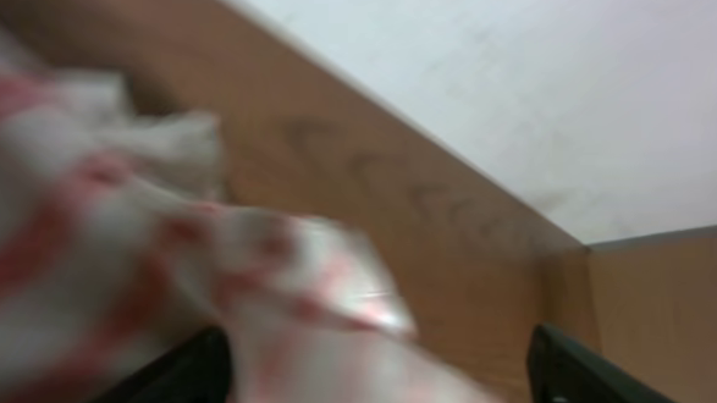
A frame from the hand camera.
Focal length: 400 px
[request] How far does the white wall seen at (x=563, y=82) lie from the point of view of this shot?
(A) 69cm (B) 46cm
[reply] B
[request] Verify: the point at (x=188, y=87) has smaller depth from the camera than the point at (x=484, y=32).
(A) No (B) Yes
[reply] B
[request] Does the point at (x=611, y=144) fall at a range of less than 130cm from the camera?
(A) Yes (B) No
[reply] A
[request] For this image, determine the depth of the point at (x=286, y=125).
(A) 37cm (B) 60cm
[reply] A
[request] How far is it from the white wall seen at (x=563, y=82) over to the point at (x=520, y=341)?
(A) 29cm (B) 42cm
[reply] B
